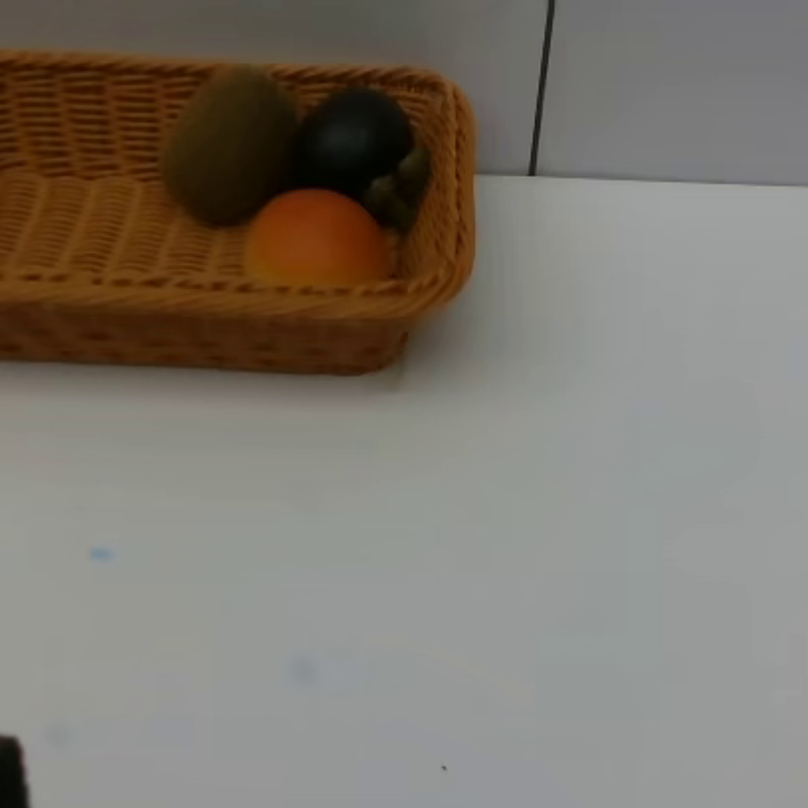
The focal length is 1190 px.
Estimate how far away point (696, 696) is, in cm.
45.3
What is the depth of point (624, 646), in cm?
46.9
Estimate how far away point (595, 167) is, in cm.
71.0
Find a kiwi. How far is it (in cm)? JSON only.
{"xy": [230, 147], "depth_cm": 60.5}
